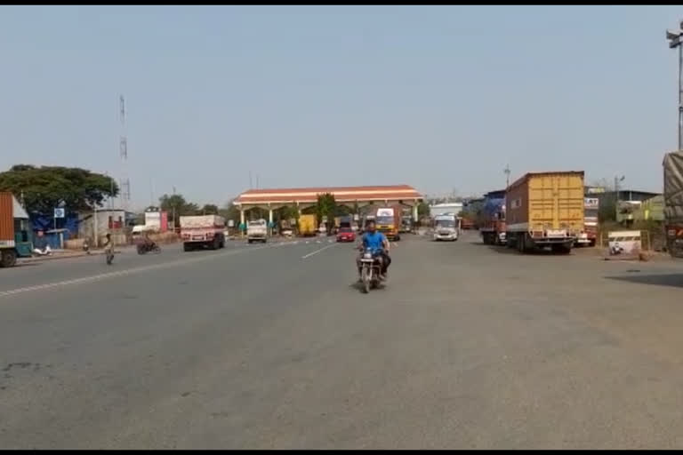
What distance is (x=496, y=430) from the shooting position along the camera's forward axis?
208 inches

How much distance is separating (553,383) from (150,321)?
725 cm

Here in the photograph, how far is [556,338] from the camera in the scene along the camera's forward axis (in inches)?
366

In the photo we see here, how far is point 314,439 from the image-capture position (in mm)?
5117

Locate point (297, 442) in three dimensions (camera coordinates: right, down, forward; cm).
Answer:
(-32, 155, 505)

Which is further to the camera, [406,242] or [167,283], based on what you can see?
[406,242]

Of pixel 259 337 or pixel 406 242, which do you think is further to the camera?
pixel 406 242

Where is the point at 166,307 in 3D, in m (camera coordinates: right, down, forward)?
(-3.40, 1.56, 13.58)

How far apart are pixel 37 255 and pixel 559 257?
36.0 metres

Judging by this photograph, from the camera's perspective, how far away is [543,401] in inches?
240

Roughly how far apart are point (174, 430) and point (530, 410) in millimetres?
2901

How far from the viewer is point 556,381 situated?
6832 millimetres

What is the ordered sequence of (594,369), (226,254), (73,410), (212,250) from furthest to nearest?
(212,250) > (226,254) > (594,369) > (73,410)

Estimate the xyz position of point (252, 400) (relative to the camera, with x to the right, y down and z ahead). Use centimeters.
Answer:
(-81, 156, 630)

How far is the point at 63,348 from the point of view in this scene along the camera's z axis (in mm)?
9188

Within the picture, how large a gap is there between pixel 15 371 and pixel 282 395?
3.30m

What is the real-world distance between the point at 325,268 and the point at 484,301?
11325 mm

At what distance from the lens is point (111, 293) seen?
16.7 meters

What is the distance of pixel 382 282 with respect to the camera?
1806 centimetres

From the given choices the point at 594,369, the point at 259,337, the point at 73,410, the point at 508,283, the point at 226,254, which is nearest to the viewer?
the point at 73,410

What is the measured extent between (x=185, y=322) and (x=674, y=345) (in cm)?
729

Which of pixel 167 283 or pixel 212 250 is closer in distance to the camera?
pixel 167 283

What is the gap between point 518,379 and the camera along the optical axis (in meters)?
6.98
